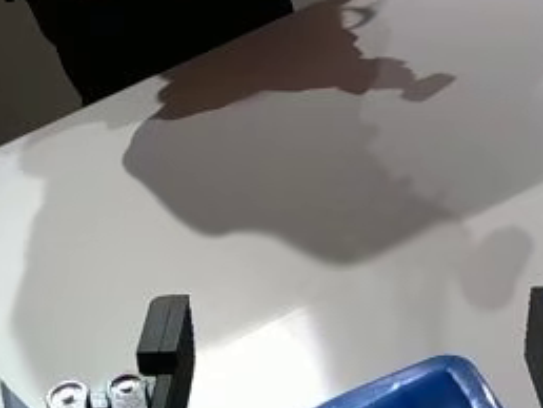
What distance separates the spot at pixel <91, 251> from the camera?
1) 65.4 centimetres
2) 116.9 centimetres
1
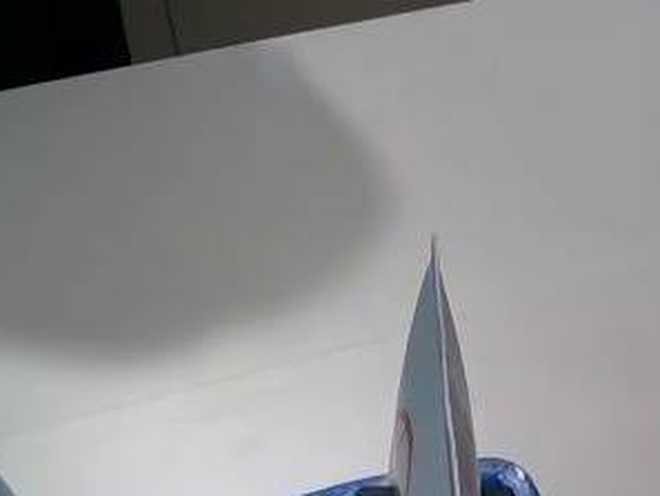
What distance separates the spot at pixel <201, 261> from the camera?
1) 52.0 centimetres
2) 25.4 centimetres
1
